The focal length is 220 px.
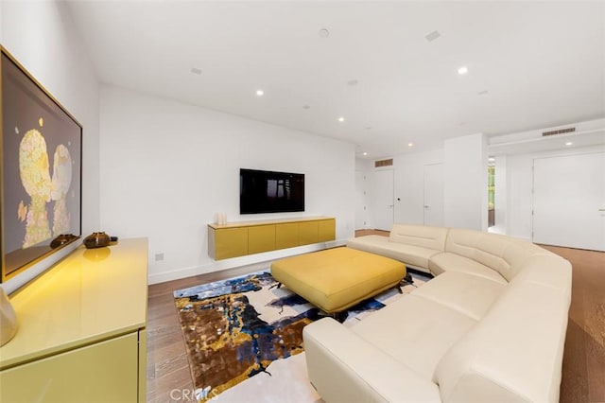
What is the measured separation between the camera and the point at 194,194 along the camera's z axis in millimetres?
3371

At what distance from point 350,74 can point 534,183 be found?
6.09 meters

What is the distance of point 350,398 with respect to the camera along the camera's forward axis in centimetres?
90

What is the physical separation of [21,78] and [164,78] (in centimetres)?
184

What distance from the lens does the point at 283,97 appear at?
3.08 m

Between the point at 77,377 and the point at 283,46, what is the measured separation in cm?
248

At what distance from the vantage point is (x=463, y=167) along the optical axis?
15.5 feet

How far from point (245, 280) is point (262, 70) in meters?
2.66

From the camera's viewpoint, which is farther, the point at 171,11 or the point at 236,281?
the point at 236,281

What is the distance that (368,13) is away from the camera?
1.67 meters

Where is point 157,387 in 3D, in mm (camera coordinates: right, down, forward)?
(-948, 1213, 1432)

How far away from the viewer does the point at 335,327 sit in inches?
44.9

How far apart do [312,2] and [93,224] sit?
3.01 metres

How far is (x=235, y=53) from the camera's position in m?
2.14

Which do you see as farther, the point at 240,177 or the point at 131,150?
the point at 240,177

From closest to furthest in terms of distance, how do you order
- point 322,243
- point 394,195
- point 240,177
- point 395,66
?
1. point 395,66
2. point 240,177
3. point 322,243
4. point 394,195

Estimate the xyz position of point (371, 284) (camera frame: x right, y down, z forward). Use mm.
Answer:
(705, 839, 2223)

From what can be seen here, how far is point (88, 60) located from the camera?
2.22 meters

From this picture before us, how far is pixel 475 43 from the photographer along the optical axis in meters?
1.98

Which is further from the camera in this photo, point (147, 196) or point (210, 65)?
point (147, 196)

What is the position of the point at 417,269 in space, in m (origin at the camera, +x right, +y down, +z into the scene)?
(1.59, 0.94, 3.04)

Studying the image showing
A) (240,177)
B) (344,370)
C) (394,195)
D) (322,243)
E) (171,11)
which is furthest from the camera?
(394,195)

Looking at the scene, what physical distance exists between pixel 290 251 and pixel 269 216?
85 cm
